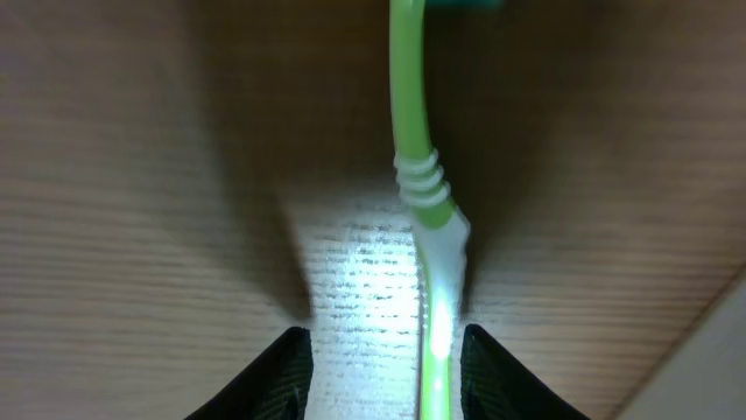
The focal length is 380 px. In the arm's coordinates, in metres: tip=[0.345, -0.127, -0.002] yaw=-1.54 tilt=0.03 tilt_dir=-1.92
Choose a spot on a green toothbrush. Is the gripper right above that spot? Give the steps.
Green toothbrush: at (438, 221)
Going straight down, the gripper lands at: (371, 323)
Offset right in the image ≈ 0.014 m
Offset up in the image ≈ 0.036 m
Image right, in the arm's axes = (cos(yaw), sin(yaw)) = (cos(-1.54), sin(-1.54)) = (0.031, -1.000)
Image up, in the arm's axes = (-sin(yaw), cos(yaw)) = (1.000, 0.031)
Move = offset right × image right + offset up × image up = 0.014 × (0.031, -1.000) + 0.036 × (1.000, 0.031) = (0.036, -0.013) m
Goal = tip + move = (0.345, -0.127) + (0.036, -0.013) = (0.381, -0.140) m
Distance to move = √(0.036² + (-0.013)²) = 0.038 m
Lined up (within 0.02 m)? 0.038 ≥ 0.02, so no
